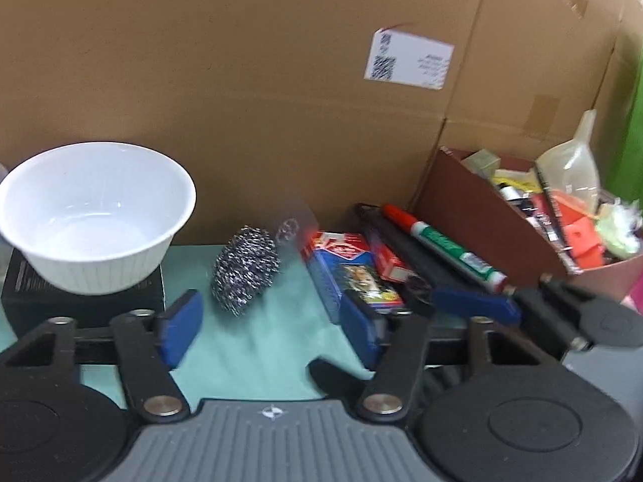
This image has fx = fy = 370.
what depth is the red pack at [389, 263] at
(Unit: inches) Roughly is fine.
11 inches
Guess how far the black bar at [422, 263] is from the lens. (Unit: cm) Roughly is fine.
27 centimeters
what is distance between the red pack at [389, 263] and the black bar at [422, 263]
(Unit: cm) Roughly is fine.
3 centimeters
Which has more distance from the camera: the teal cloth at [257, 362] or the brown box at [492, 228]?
the brown box
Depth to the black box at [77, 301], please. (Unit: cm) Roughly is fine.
18 centimeters
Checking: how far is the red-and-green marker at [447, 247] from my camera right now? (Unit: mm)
276 millimeters
